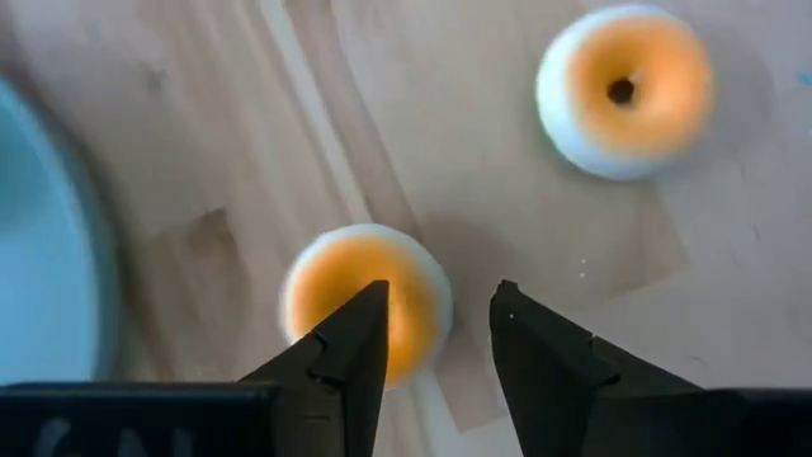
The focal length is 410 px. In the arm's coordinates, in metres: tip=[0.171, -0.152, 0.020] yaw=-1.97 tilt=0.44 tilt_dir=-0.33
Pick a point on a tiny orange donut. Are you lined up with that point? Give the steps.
Tiny orange donut: at (333, 286)
Where the gripper would land: (445, 301)
Gap right in the picture ≈ -0.032 m
Gap up in the picture ≈ 0.005 m
Picture right, in the arm's axes = (cos(yaw), sin(yaw)) = (cos(-1.97), sin(-1.97)) = (-0.389, -0.921)
Picture up, in the arm's axes = (-sin(yaw), cos(yaw)) = (0.921, -0.389)
Move = gap right × picture right + gap up × picture up = -0.032 × (-0.389, -0.921) + 0.005 × (0.921, -0.389) = (0.017, 0.028) m
Goal = tip + move = (0.171, -0.152) + (0.017, 0.028) = (0.188, -0.124) m
Length of the move = √(0.017² + 0.028²) = 0.033 m
Lined up (within 0.02 m)? 0.033 ≥ 0.02, so no
